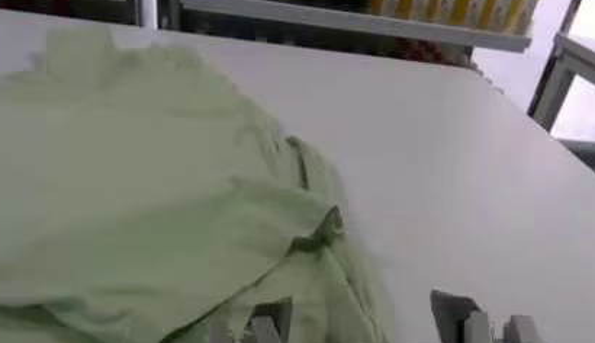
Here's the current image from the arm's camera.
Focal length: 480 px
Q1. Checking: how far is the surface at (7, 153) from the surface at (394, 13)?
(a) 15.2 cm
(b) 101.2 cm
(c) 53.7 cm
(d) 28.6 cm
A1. (b) 101.2 cm

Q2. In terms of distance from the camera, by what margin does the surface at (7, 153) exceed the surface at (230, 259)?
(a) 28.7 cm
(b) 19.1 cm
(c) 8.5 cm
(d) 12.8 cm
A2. (c) 8.5 cm

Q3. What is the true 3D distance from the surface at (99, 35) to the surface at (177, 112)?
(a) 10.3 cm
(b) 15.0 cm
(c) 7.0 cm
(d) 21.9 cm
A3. (b) 15.0 cm

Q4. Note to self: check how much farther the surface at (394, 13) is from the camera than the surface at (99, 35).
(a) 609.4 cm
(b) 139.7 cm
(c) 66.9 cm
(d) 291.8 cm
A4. (c) 66.9 cm

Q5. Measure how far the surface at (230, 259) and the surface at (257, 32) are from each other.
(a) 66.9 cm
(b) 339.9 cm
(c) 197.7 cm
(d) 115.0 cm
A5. (d) 115.0 cm

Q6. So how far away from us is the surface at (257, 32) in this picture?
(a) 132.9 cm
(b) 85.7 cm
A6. (a) 132.9 cm

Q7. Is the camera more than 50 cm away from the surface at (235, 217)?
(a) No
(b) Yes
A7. (a) No

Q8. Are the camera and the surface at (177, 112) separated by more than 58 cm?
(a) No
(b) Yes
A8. (a) No

